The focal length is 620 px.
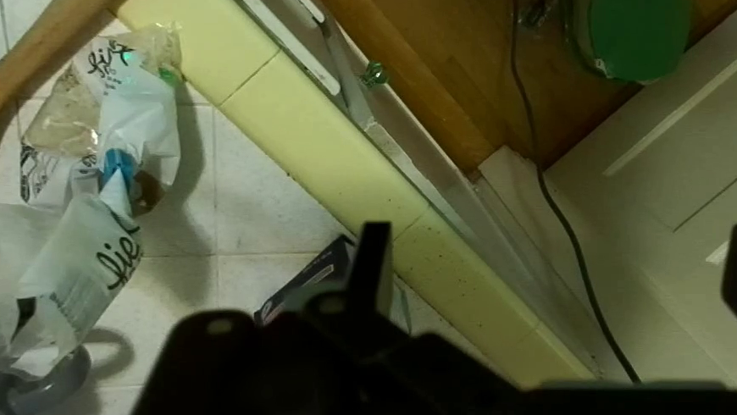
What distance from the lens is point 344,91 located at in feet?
1.686

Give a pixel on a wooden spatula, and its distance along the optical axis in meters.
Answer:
(79, 0), 0.351 meters

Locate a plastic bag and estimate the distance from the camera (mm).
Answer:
(138,111), 345 mm

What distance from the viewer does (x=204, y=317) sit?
113 millimetres

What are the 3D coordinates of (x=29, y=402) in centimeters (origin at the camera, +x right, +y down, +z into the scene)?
(-18.9, 10.9, 37.9)

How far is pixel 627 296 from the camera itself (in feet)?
3.725

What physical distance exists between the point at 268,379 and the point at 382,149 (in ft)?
1.147

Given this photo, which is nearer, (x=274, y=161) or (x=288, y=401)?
(x=288, y=401)

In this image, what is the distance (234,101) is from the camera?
15.83 inches

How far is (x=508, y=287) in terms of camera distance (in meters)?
0.509

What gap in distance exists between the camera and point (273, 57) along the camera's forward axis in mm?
393

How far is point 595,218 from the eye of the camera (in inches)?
52.11

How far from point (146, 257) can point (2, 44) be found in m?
0.158

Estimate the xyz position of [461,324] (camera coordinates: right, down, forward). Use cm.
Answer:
(7.7, 9.7, 51.2)

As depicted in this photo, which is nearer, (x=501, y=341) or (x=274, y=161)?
(x=274, y=161)

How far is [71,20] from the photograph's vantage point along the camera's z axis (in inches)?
14.03

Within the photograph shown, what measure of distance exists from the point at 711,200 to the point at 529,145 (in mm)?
459

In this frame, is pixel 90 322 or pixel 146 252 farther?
pixel 146 252

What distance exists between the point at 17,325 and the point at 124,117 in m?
0.131
